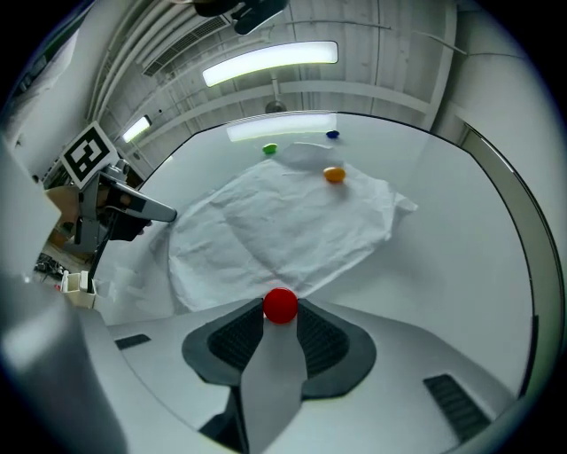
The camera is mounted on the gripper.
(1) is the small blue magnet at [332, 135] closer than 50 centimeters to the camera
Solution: Yes.
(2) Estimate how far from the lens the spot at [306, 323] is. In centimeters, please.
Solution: Close to 8.4 centimeters.
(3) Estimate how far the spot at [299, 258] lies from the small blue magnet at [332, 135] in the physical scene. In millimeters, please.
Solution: I'd say 265 millimeters.
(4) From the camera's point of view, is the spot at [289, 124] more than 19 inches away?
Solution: No.
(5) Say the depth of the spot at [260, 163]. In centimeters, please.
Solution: I'd say 21.9 centimeters.
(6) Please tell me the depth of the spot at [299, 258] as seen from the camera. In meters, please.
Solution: The spot at [299, 258] sits about 0.123 meters away.
